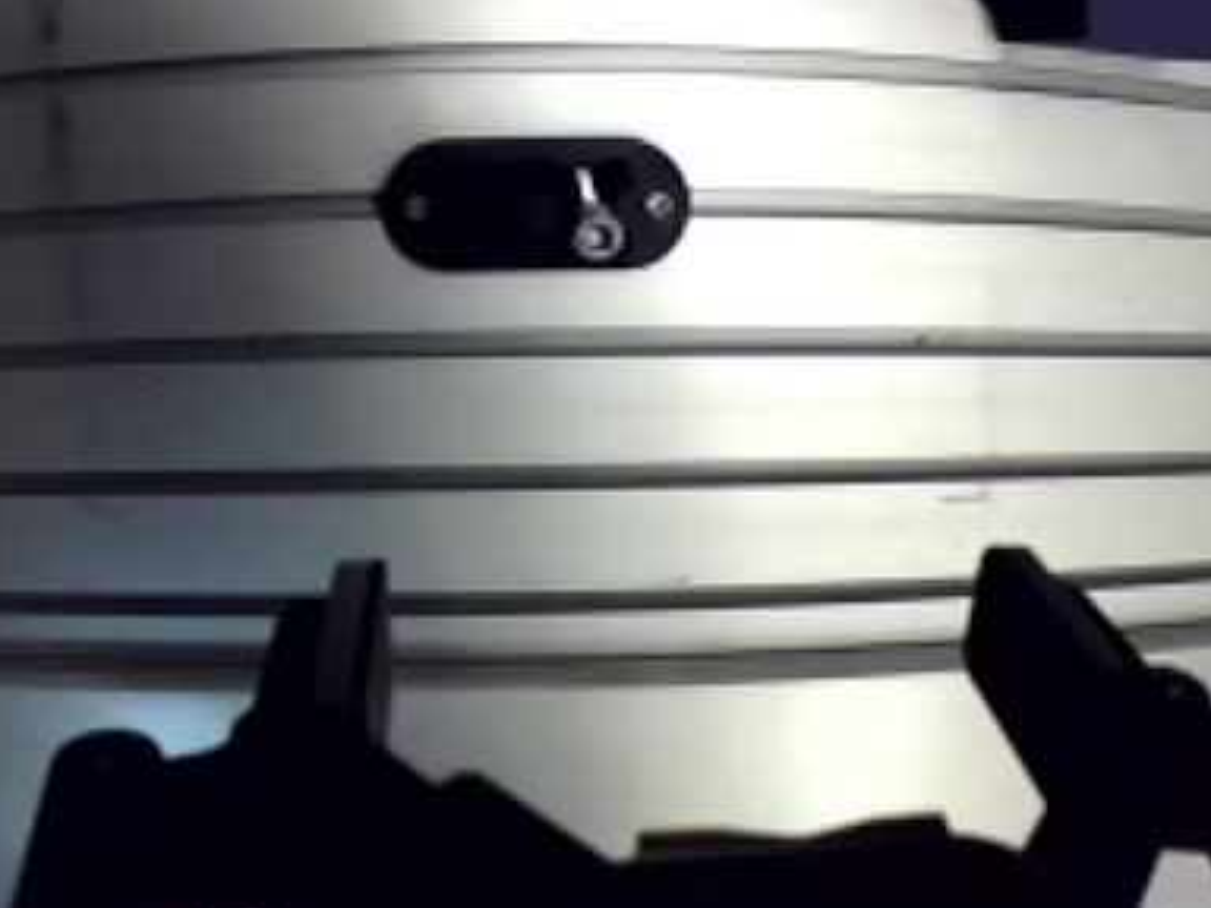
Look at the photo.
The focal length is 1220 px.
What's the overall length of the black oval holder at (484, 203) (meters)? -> I make the black oval holder at (484, 203) about 0.106 meters.
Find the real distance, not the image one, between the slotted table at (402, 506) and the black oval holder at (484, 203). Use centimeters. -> Roughly 11.7 centimeters.
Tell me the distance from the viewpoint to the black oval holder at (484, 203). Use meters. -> Depth: 0.397 meters.
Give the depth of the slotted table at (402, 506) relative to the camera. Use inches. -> 17.5 inches, roughly.
